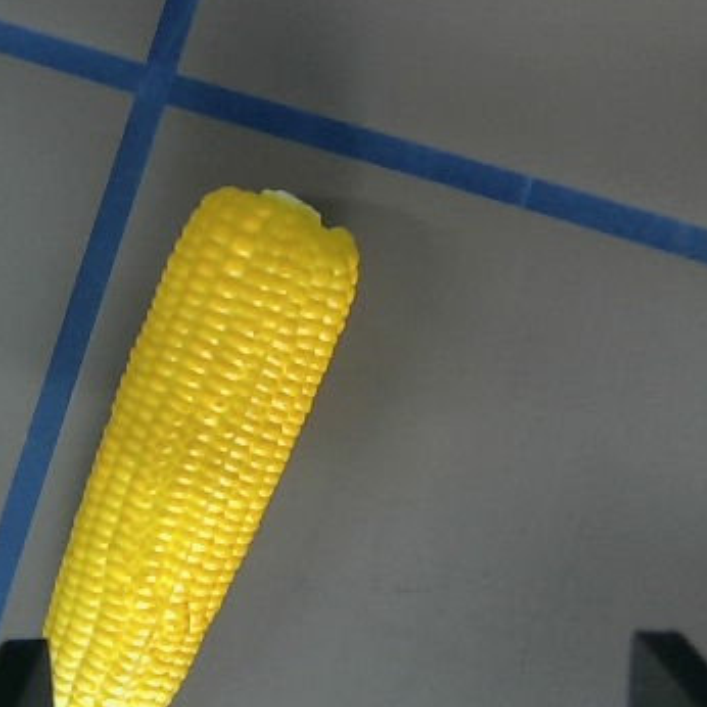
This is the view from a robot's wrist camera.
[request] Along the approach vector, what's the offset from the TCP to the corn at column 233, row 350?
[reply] 8.5 cm.
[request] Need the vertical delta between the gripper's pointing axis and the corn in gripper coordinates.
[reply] 4.0 cm up.
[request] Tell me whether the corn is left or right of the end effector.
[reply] Left.
